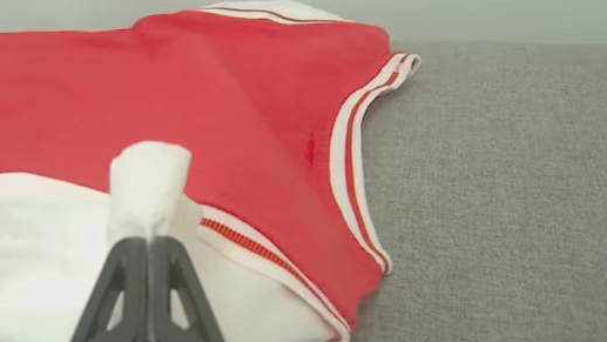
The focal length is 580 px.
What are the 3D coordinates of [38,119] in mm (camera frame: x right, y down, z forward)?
(-144, -29, 295)

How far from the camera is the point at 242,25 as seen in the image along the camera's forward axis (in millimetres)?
362

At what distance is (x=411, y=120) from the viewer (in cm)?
29.7

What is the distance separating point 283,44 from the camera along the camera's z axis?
342 mm

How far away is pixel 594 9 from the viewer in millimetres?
484

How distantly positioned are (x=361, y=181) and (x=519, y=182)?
0.063m

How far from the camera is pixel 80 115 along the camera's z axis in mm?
294

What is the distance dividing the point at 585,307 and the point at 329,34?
0.203 metres

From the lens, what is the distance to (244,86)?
308mm

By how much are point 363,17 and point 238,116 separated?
0.273 meters

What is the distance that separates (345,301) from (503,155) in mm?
114

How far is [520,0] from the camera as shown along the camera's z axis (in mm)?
486

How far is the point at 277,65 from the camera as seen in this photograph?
326mm

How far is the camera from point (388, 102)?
1.019 ft

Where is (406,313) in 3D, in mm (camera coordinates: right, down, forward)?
(34, 49, 207)

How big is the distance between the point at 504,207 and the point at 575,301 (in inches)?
1.82

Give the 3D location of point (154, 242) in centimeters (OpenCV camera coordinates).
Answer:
(-2.5, 1.2, 9.6)
